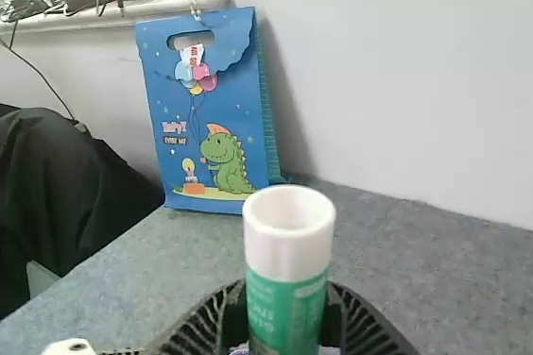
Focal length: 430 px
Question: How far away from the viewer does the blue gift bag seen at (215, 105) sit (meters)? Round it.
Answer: 0.57 m.

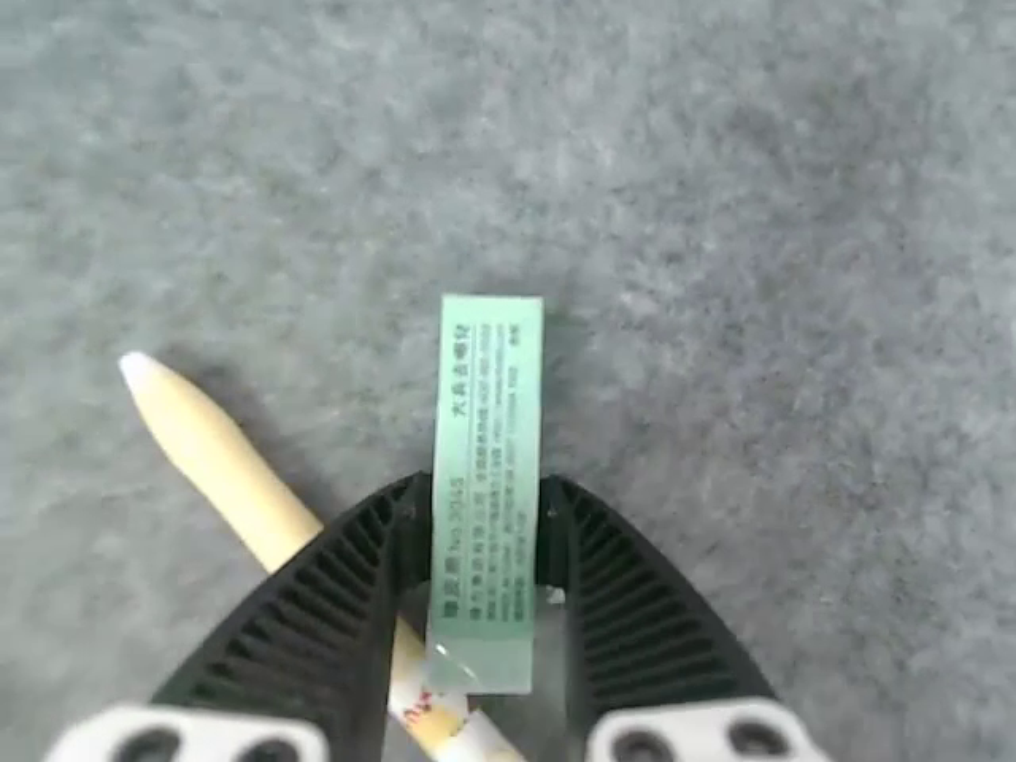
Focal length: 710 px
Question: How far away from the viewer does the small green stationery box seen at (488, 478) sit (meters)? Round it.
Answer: 0.12 m.

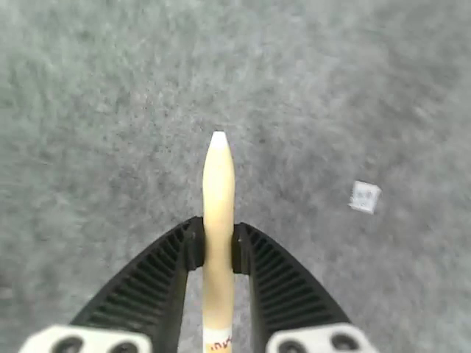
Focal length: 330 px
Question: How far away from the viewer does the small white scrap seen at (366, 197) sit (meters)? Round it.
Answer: 0.17 m.

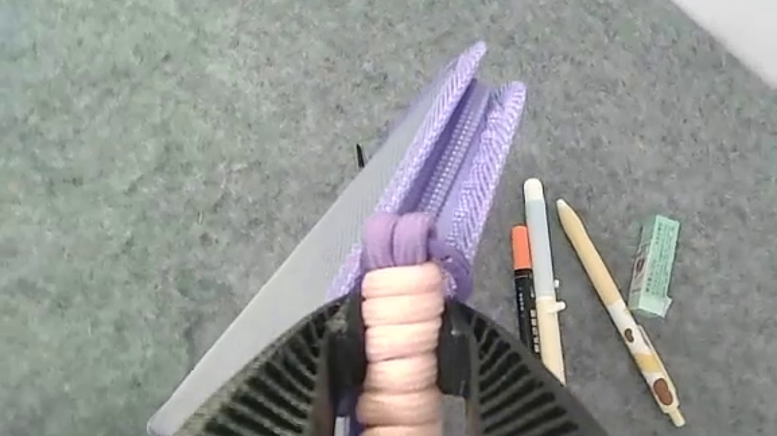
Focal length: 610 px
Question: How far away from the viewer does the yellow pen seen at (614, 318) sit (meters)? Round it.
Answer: 0.35 m.

